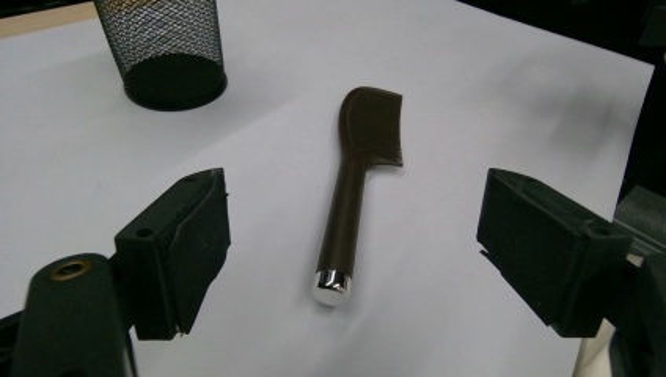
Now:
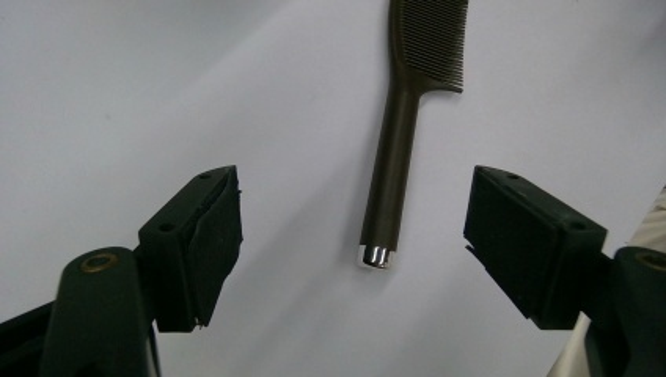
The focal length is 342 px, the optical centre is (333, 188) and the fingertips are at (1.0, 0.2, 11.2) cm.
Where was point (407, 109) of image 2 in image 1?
[356, 171]
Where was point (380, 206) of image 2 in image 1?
[334, 237]
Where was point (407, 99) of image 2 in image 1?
[356, 166]
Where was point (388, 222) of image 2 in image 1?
[343, 247]
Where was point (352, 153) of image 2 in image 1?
[310, 211]
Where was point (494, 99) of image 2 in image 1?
[433, 173]
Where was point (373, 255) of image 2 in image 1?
[329, 278]
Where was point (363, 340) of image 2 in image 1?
out of view
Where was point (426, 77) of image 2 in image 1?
[372, 154]
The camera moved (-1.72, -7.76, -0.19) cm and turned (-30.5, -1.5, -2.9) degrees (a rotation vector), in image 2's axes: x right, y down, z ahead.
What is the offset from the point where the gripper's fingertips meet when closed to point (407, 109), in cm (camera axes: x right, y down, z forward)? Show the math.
Same point in image 1: (356, 171)
Lens distortion: small
Without the rotation = (356, 171) rotated by (30.5, 1.5, 2.9) degrees = (377, -35)
Parallax in y = -35 - 109 = -144 px
Pixels from centre = -35 - 188 = -223 px
Depth = (focal length × move down - pixels from centre × move ahead) / parallax = (342 × (-7.76) - (-223) × (-0.19)) / (-144) = (-2653.92 - 42.37) / (-144) = -2696.29 / (-144) = 18.7 cm
Right of the camera = (x - centre x) × depth / focal length = (407 - 333) × 18.7 / 342 = 4.0 cm
Down from the camera = (y - centre y) × depth / focal length = (109 - 188) × 18.7 / 342 = -4.3 cm
Offset = (right, down, depth) - fingertips = (4.0, -4.3, 18.7) - (1.0, 0.2, 11.2) = (3.0, -4.5, 7.5) cm
Would closing now pinch that exact spot? no
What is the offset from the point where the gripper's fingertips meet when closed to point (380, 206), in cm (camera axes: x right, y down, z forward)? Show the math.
Same point in image 1: (334, 237)
Lens distortion: small
Without the rotation = (334, 237) rotated by (30.5, 1.5, 2.9) degrees = (346, 48)
Parallax in y = 48 - 206 = -158 px
Pixels from centre = 48 - 188 = -140 px
Depth = (focal length × move down - pixels from centre × move ahead) / parallax = (342 × (-7.76) - (-140) × (-0.19)) / (-158) = (-2653.92 - 26.6) / (-158) = -2680.52 / (-158) = 17.0 cm
Right of the camera = (x - centre x) × depth / focal length = (380 - 333) × 17.0 / 342 = 2.3 cm
Down from the camera = (y - centre y) × depth / focal length = (206 - 188) × 17.0 / 342 = 0.9 cm
Offset = (right, down, depth) - fingertips = (2.3, 0.9, 17.0) - (1.0, 0.2, 11.2) = (1.3, 0.7, 5.8) cm
Would closing now pinch that exact spot? no
